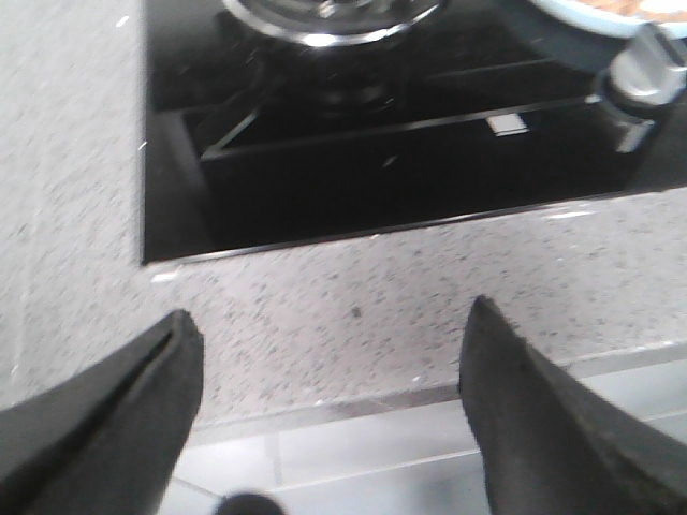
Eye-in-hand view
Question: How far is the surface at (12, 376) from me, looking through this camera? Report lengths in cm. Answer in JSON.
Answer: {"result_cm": 25.4}

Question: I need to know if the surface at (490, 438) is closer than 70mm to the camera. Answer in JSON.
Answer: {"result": false}

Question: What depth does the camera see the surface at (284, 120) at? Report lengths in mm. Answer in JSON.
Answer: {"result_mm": 333}

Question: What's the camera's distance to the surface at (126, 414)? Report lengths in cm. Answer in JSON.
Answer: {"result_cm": 7.8}

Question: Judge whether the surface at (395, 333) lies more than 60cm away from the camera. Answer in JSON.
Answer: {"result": false}

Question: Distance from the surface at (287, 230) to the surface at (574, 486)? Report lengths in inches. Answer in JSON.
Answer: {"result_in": 9.0}

